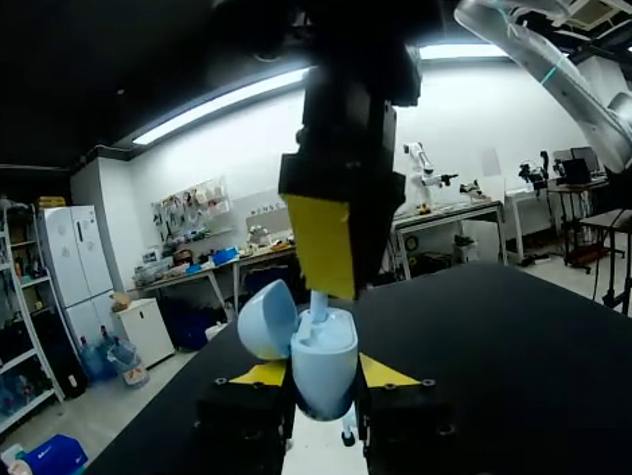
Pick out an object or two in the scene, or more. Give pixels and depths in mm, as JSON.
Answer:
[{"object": "small pale-blue earbud", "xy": [318, 304], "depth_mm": 103}, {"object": "pale-blue earbud case", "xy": [326, 347], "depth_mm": 92}]

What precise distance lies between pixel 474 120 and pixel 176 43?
3486 mm

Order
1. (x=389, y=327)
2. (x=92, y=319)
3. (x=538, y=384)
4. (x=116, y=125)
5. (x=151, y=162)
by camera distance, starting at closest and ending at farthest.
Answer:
(x=538, y=384) < (x=389, y=327) < (x=92, y=319) < (x=116, y=125) < (x=151, y=162)

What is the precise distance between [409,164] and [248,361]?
9.176ft

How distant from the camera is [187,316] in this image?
2705mm

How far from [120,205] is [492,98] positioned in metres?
4.913

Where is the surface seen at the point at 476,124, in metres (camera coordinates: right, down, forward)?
(1.829, -1.330, 2.713)

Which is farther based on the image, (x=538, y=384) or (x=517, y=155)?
(x=517, y=155)

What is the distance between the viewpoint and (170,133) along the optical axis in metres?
3.273

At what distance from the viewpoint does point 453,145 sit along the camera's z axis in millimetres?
2780

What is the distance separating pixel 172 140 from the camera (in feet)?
10.916

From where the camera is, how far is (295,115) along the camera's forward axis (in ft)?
10.082

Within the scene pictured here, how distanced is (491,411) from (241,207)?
324.2cm

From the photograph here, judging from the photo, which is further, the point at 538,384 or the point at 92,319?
the point at 92,319

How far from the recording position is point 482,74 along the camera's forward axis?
104.57 inches

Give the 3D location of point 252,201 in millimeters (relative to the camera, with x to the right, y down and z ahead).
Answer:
(-734, -419, 3197)

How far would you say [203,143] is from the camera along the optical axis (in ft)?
10.693

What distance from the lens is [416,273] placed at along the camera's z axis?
259.6cm
